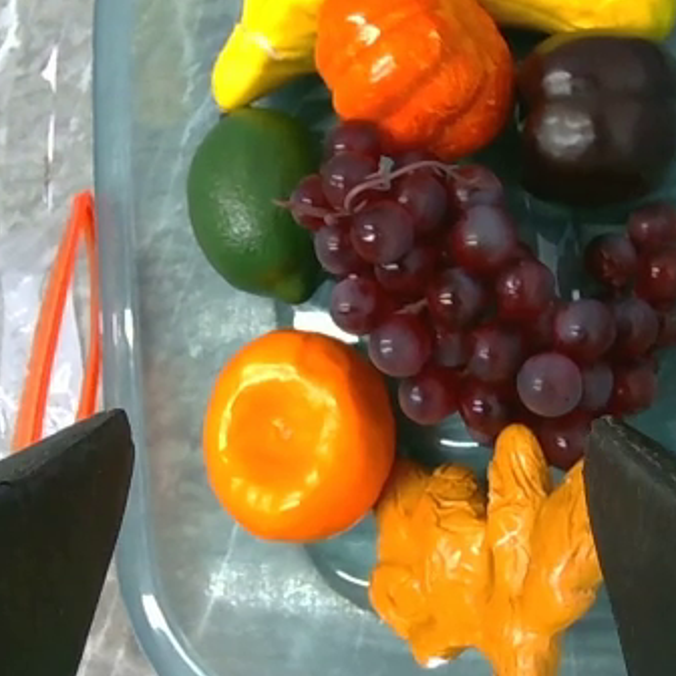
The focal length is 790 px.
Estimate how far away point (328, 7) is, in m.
0.284
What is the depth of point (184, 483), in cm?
39.0
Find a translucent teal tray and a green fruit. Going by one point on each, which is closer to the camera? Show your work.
Translucent teal tray: at (254, 630), depth ≈ 36.9 cm
Green fruit: at (258, 151), depth ≈ 31.4 cm
Compare the depths: 31.4 < 36.9
Closer: green fruit
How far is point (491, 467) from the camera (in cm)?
26.6
